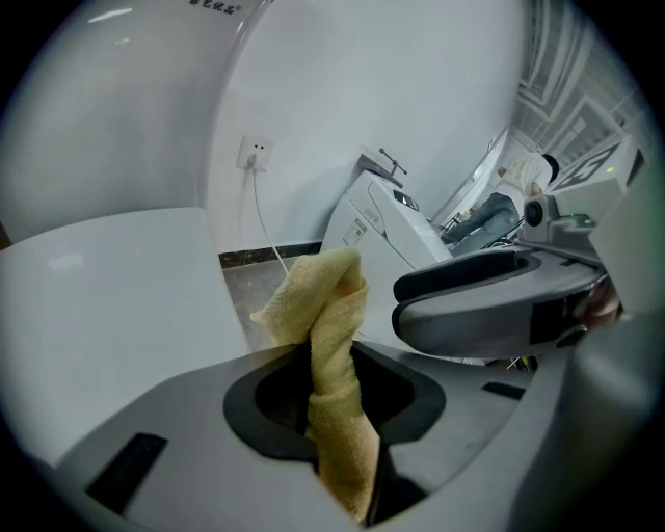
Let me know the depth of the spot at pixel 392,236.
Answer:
46.0 cm
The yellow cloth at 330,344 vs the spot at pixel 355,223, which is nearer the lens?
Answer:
the yellow cloth at 330,344
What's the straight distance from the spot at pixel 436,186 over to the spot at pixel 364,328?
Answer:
149.4 cm
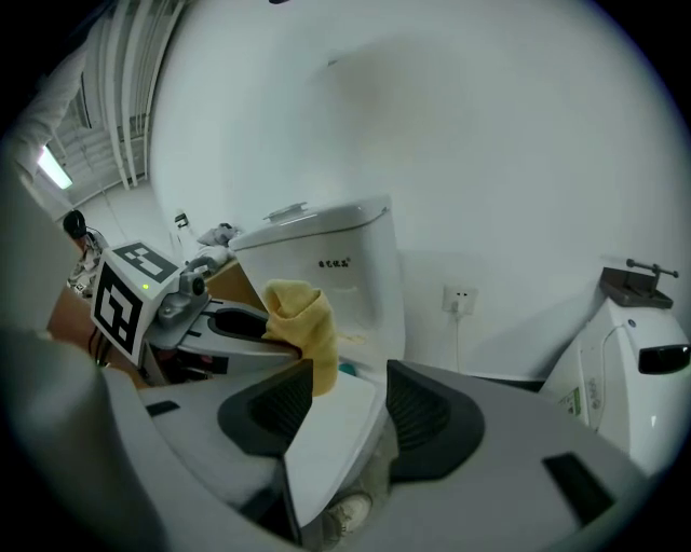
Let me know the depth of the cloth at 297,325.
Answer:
13.1 cm
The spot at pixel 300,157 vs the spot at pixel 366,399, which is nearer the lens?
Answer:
the spot at pixel 366,399
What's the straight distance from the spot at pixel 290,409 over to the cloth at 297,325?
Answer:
7.1 cm
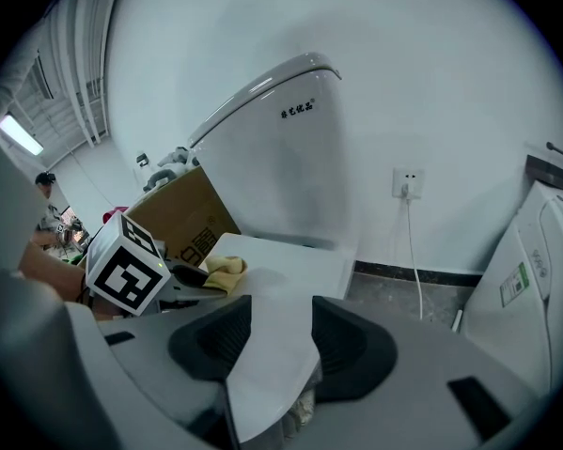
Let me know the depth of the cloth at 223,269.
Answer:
22.0 cm
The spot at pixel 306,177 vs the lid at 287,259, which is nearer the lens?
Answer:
the spot at pixel 306,177
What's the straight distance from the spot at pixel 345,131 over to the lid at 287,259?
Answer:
23.2 cm
